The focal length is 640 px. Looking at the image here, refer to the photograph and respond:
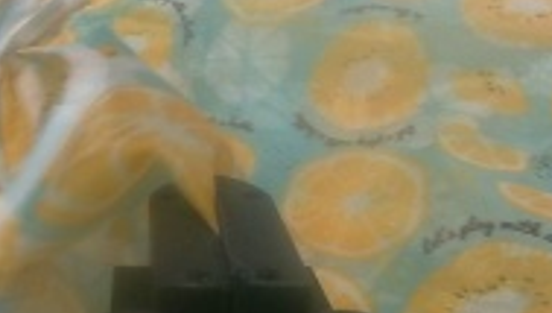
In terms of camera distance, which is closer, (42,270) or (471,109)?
(42,270)

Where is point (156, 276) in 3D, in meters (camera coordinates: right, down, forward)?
(-0.016, 0.016, 0.081)

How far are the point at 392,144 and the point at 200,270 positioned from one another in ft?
0.548

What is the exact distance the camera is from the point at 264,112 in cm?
26.9

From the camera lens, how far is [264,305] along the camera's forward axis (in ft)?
0.264

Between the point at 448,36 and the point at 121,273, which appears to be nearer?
the point at 121,273

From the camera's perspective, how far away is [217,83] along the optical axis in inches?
11.23

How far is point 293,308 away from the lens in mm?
81

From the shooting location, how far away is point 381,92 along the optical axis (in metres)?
0.259

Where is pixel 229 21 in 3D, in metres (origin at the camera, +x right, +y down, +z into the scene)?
(-0.023, -0.062, 0.298)

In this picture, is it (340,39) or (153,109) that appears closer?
(153,109)

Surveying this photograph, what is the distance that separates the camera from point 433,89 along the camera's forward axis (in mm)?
253

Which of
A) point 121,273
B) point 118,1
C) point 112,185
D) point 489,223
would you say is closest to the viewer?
point 121,273

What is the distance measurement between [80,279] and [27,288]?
0.011 m

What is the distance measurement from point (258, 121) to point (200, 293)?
190 millimetres

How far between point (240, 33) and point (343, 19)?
0.045 metres

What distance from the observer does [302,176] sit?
0.241 meters

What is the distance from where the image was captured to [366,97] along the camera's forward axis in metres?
0.260

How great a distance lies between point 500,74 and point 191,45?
0.132 meters

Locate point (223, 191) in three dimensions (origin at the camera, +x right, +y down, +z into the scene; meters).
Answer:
(-0.010, 0.007, 0.118)

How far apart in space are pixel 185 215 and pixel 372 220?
0.126 meters

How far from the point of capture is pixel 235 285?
81 mm

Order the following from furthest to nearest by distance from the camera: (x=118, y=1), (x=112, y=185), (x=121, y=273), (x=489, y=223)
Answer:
(x=118, y=1), (x=489, y=223), (x=112, y=185), (x=121, y=273)
